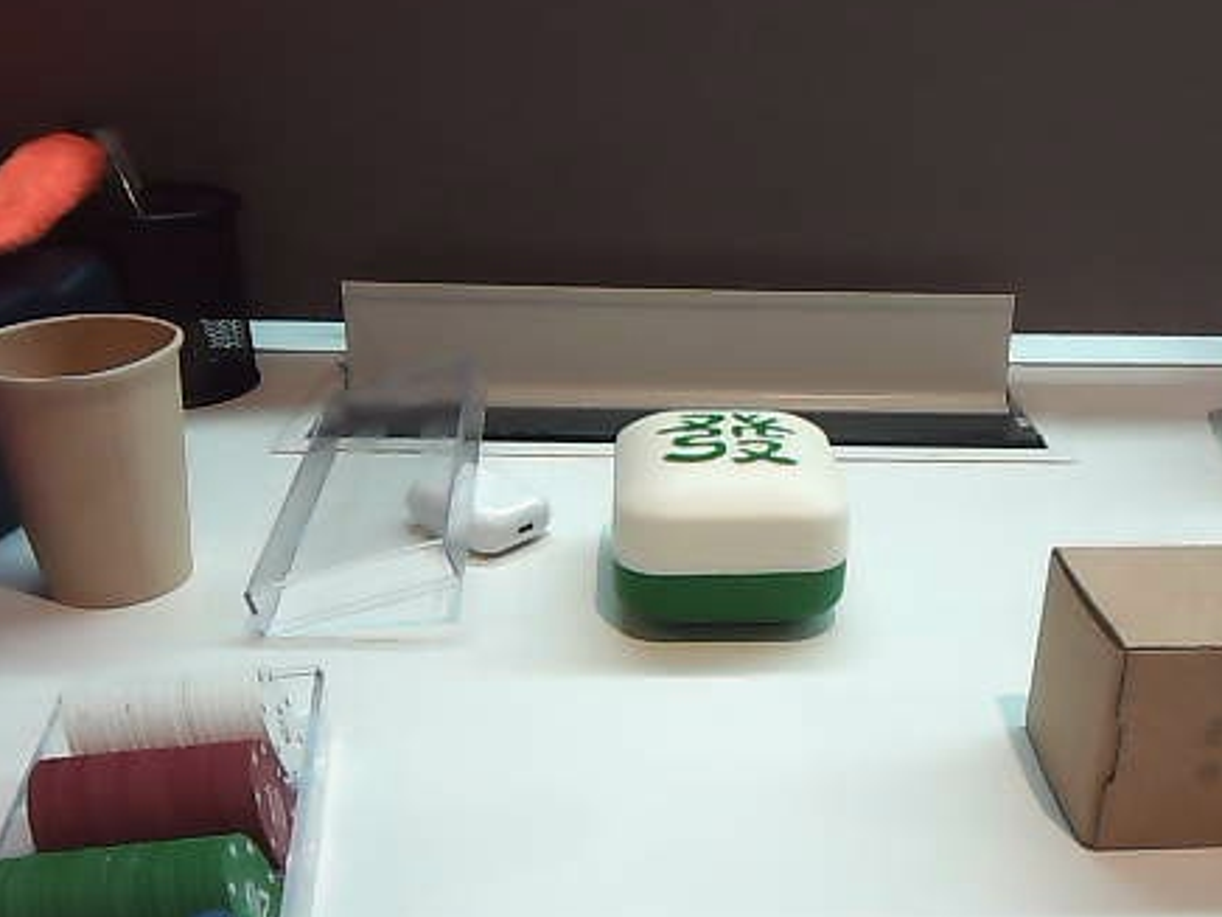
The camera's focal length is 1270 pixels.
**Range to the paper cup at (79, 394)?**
Somewhere near 435mm.

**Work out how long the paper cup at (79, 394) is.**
I'd guess 107mm.

